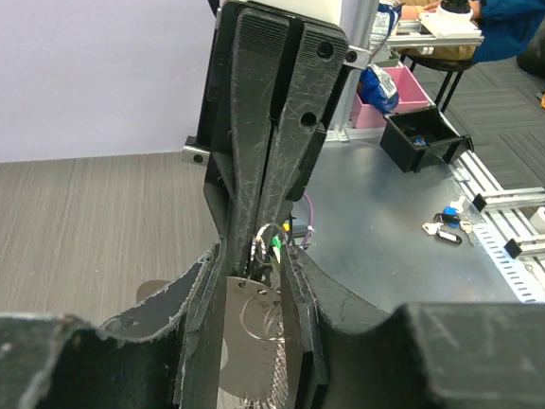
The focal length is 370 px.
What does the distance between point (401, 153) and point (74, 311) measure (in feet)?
2.236

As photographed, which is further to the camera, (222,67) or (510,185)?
(510,185)

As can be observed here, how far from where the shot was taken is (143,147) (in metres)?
0.833

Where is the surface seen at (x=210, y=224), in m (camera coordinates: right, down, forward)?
(-0.115, 0.038, 0.685)

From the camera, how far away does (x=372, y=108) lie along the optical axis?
0.859m

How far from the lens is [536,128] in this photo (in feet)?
7.831

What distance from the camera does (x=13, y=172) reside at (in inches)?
29.01

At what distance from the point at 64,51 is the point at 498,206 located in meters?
0.874

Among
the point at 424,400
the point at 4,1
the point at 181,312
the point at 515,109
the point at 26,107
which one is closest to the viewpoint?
the point at 424,400

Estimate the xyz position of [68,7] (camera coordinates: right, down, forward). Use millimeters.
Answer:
(-340, -329, 604)

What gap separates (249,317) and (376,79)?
76.9 cm

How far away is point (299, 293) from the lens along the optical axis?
0.091 meters

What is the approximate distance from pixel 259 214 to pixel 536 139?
2717 mm

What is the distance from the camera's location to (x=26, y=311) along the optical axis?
549mm

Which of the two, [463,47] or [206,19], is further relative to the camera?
[463,47]

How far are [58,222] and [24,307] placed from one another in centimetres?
16.5

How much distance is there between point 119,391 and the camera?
0.038 metres

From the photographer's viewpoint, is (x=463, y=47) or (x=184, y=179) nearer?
(x=184, y=179)

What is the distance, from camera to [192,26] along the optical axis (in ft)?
2.189

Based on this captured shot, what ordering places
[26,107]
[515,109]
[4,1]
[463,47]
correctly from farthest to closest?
[515,109] → [463,47] → [26,107] → [4,1]

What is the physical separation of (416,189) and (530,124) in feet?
7.132

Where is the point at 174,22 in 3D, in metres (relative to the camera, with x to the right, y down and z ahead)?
(-0.175, -0.326, 0.656)

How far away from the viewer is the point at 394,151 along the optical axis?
0.820m
